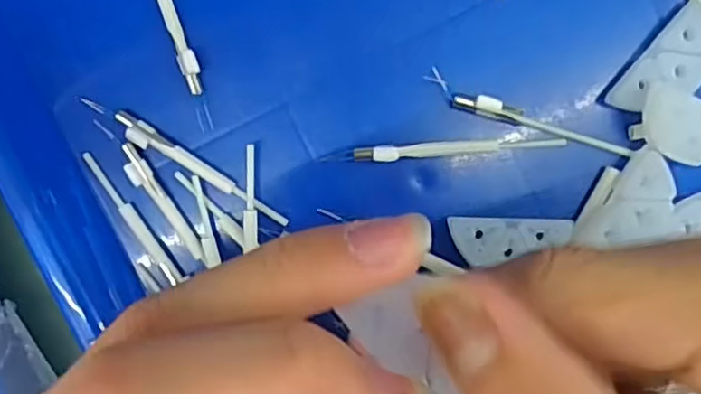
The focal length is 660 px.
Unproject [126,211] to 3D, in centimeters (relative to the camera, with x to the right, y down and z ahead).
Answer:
(-8.0, 0.5, 22.7)

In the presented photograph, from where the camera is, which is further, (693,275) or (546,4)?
(546,4)

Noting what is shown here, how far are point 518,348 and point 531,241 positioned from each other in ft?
0.386

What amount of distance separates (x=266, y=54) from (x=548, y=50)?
0.096m

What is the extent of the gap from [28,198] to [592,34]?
0.641 feet

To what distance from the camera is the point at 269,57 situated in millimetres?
225

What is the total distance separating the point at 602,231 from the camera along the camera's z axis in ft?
0.733

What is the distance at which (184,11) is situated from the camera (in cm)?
22.0

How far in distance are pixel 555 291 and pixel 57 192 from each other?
0.166 meters

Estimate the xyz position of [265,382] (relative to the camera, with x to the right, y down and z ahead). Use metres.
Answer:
(-0.013, 0.028, 0.098)

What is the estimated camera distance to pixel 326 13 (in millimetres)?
224

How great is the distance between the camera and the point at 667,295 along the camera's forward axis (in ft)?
0.387

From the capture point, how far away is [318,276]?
0.382 ft

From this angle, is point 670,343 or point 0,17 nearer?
point 670,343

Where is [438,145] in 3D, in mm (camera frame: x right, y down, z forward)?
(29, -17, 224)

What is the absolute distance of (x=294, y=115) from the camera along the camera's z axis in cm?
22.8

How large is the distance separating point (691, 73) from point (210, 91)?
0.512 feet

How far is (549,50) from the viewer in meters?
0.230

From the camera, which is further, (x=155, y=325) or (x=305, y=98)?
(x=305, y=98)

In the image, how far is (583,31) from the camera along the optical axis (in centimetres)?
22.9

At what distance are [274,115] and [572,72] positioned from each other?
102 mm
